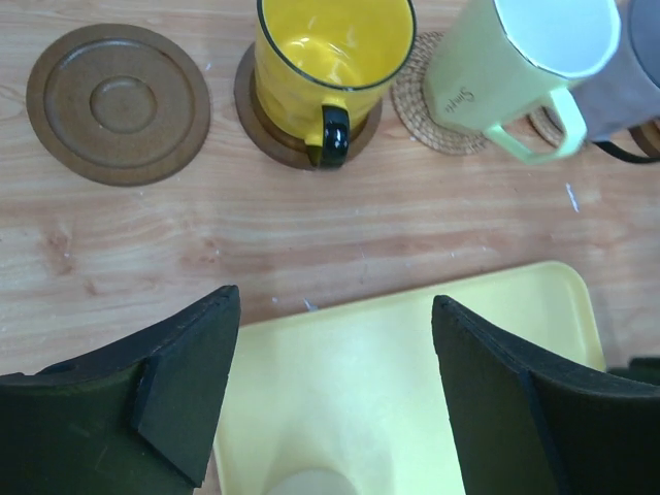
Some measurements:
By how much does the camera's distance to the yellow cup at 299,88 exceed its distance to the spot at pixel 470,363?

around 11.2 centimeters

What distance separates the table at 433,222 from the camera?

around 31.8 centimeters

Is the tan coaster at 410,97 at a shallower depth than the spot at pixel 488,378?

no

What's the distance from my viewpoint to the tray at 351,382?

around 28.4 centimeters

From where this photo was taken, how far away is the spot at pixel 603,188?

around 36.6 centimeters

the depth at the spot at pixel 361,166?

around 30.9 centimeters

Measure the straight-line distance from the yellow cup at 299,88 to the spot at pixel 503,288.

around 22.2 centimeters

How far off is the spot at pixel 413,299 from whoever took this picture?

around 30.4 centimeters

